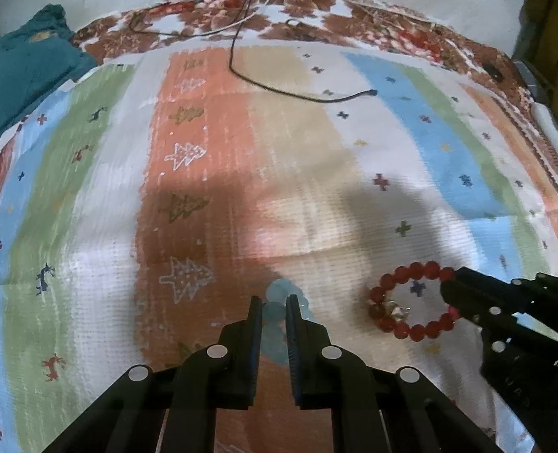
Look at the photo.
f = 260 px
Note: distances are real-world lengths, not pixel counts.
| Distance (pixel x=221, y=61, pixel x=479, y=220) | 42 cm. |
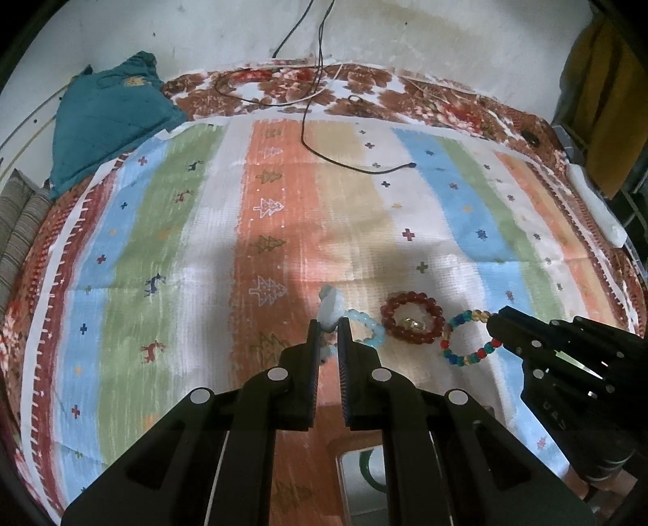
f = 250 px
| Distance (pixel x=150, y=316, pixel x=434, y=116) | 83 cm. |
